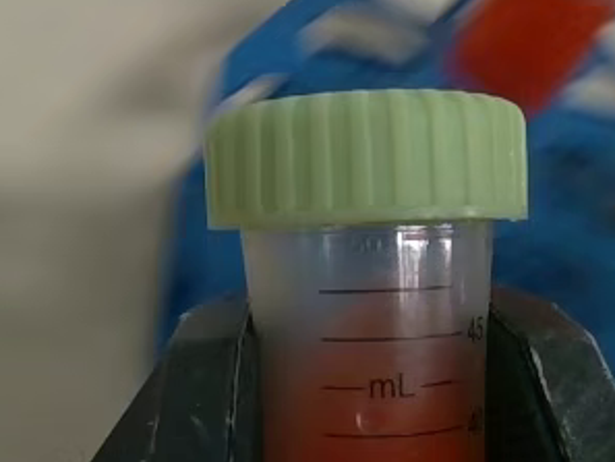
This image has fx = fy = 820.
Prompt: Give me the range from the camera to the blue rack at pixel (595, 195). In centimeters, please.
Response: Estimated at 19.2 cm.

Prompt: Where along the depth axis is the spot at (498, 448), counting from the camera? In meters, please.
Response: That's 0.081 m.

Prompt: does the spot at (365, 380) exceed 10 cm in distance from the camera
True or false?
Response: false

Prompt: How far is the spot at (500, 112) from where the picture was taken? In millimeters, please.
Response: The depth is 82 mm.

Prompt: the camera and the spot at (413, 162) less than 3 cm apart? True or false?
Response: false

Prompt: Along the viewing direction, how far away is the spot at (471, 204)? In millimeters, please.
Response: 79 mm, roughly.

